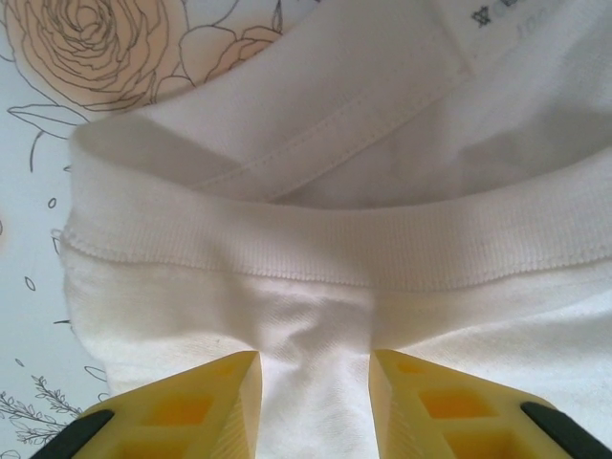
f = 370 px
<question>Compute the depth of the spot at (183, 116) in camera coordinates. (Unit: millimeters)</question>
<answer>about 86 millimeters</answer>
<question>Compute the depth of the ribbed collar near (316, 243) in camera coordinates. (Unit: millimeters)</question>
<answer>about 97 millimeters</answer>
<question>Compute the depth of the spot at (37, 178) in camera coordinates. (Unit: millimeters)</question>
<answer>about 96 millimeters</answer>
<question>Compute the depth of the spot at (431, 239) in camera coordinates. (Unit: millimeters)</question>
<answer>about 93 millimeters</answer>
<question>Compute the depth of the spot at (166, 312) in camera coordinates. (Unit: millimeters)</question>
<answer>about 103 millimeters</answer>
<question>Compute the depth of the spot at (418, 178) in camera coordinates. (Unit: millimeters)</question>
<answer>about 88 millimeters</answer>
